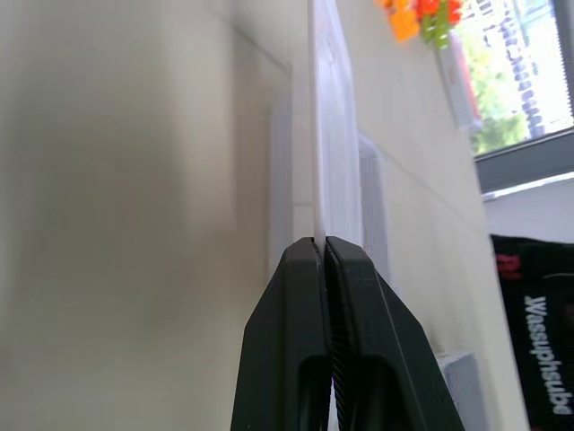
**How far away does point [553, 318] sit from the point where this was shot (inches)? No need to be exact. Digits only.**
29

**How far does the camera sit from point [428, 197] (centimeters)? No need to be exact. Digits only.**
35

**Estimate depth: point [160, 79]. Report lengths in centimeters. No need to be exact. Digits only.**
13

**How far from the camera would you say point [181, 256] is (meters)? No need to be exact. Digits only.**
0.12

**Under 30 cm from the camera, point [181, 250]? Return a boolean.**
True

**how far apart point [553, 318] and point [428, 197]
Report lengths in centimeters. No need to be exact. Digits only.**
62

